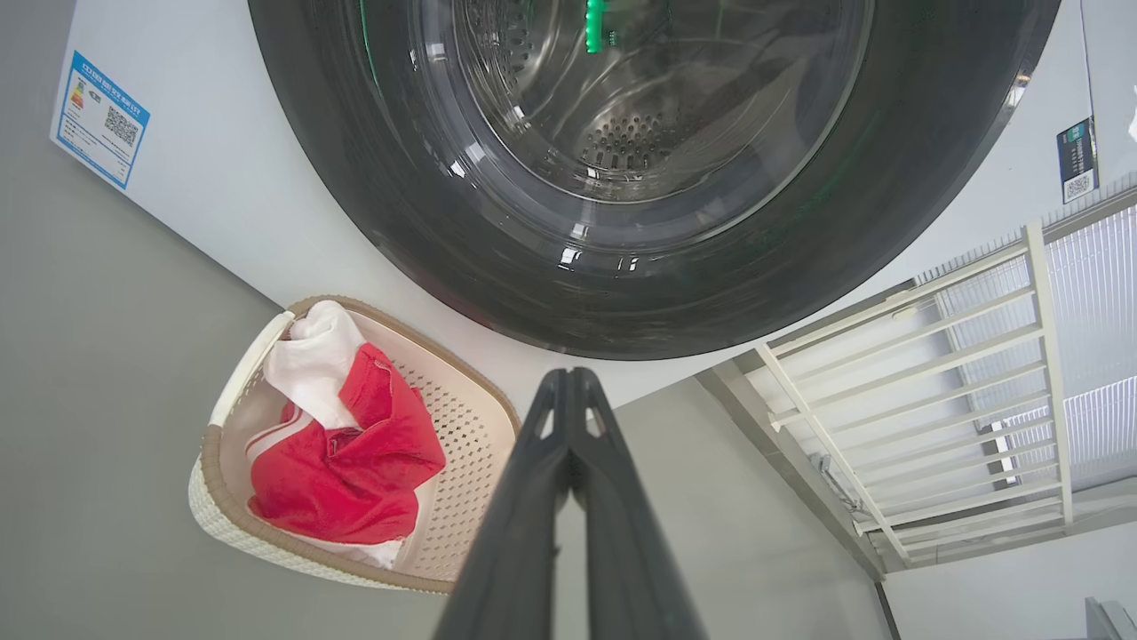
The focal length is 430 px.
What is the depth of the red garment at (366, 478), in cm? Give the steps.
True span: about 13.8 cm
Opposite edges: (309, 424), (414, 524)
Span in the image = sqrt((414 - 309)^2 + (524 - 424)^2) = 145 px
Depth = focal length * true span / span in the image = 430 * 13.8 / 145 = 40.9 cm
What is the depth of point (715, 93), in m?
0.34
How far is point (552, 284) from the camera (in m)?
0.40
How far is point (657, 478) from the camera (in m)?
1.08
